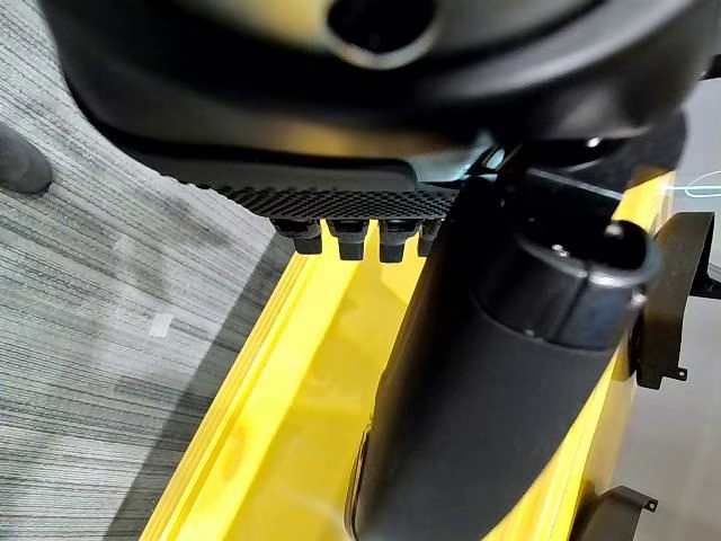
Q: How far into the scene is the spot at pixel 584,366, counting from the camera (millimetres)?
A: Roughly 62 millimetres.
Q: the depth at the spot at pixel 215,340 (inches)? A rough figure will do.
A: Roughly 25 inches.
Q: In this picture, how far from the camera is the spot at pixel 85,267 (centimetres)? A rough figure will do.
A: Roughly 48 centimetres.
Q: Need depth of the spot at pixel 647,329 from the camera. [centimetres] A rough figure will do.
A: Roughly 35 centimetres.
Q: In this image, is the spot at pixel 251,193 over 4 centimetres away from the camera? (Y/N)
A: Y.
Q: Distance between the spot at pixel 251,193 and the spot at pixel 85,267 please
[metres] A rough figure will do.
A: Roughly 0.56 metres.
